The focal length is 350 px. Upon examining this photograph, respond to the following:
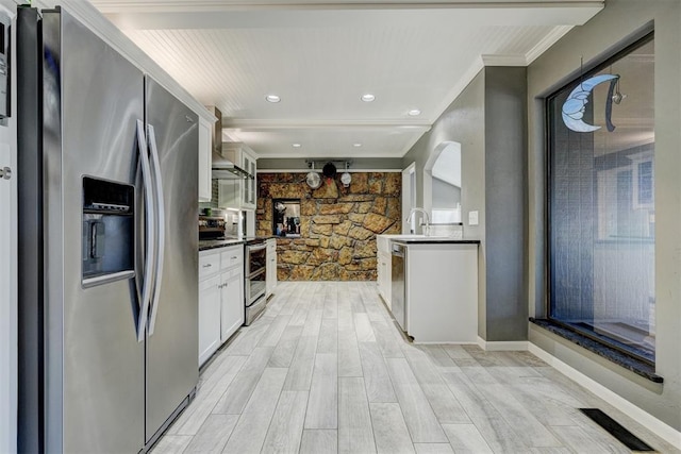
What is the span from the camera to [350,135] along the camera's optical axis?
5.39m

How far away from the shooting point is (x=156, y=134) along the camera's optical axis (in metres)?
1.61

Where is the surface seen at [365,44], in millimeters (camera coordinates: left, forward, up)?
(-195, 2719, 1427)

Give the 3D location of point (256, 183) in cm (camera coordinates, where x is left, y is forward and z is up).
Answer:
(168, 700, 88)

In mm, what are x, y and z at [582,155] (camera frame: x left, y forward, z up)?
(-1717, 2473, 506)

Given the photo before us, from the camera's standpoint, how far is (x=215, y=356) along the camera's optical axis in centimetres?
281

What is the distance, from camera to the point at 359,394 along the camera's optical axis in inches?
84.9

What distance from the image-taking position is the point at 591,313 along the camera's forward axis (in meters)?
2.40

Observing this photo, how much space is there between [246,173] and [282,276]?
2.79 meters

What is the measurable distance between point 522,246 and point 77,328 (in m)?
3.03

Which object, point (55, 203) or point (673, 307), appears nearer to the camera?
point (55, 203)

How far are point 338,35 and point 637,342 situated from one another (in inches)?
109

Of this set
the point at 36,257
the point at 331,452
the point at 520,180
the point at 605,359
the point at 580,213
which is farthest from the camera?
the point at 520,180

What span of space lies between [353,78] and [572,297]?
8.65 ft

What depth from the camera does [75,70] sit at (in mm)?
1132

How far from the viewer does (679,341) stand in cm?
166

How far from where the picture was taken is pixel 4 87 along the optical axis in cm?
101

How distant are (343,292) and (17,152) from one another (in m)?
4.91

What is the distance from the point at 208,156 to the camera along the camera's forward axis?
3.47 meters

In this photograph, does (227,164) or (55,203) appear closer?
(55,203)

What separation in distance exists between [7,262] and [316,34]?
232cm

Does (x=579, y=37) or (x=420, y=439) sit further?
(x=579, y=37)

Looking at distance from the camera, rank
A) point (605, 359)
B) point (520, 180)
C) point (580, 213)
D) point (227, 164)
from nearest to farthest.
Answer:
point (605, 359)
point (580, 213)
point (520, 180)
point (227, 164)
